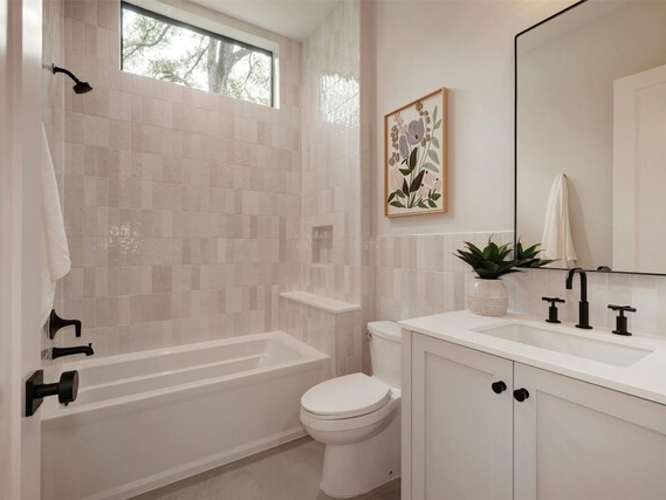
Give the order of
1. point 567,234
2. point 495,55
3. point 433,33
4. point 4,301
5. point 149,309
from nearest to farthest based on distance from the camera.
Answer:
point 4,301 → point 567,234 → point 495,55 → point 433,33 → point 149,309

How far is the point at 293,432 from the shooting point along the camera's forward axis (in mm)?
2145

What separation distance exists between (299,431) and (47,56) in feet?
7.98

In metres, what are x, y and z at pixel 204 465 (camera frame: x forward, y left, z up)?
(1.84, 0.72, -1.21)

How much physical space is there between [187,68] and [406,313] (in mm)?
2528

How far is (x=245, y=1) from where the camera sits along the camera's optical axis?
2.48m

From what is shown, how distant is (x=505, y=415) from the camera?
3.36 feet

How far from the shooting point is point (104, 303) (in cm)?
226

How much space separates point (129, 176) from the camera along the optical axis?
2336 millimetres

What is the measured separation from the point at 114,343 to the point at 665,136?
3075mm

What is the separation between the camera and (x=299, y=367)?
7.16ft

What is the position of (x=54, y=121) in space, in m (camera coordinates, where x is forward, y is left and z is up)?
(1.83, 1.57, 0.72)

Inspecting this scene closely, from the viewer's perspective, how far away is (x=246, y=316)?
2792 millimetres

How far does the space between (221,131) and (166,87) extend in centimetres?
48

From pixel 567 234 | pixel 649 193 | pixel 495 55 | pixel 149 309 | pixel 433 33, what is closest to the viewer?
pixel 649 193

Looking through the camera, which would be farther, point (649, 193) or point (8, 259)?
point (649, 193)

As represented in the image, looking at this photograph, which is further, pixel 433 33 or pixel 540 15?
pixel 433 33

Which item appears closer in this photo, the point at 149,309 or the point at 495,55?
the point at 495,55

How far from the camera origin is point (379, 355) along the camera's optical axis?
195 centimetres

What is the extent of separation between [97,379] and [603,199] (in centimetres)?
294

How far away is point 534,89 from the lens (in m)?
1.50

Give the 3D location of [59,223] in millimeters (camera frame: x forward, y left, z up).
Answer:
(1153, 975, 95)

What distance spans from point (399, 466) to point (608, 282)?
53.7 inches
